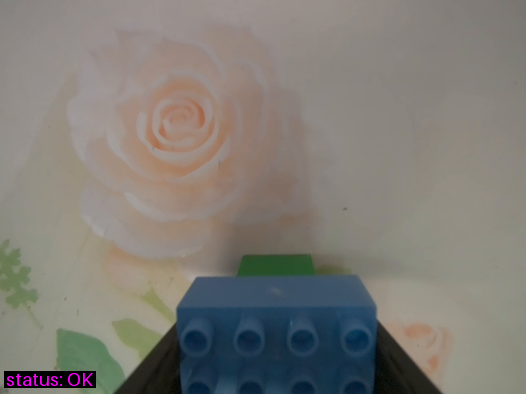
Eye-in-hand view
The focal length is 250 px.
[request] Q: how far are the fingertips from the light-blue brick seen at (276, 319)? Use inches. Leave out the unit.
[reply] 1.0
